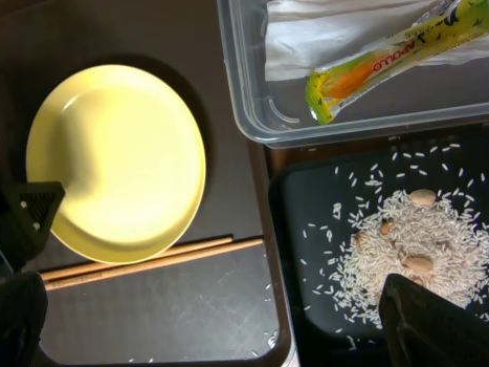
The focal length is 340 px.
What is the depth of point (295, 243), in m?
0.298
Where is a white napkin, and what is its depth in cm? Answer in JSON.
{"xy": [324, 23], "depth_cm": 25.7}
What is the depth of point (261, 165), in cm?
29.8
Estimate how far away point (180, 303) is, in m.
0.328
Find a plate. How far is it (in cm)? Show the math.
Pixel: (114, 139)
Edges: (76, 73), (158, 252)
Apparent size = √((158 - 76)² + (252 - 73)²) = 197 px
Actual size ≈ 19.0 cm
Distance from the camera = focal length · actual size / apparent size = 340 · 19.0 / 197 = 32.8 cm
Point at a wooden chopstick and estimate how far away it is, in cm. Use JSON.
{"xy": [161, 262], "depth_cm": 32.9}
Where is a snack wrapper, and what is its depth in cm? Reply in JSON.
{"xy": [470, 18], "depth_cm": 22.6}
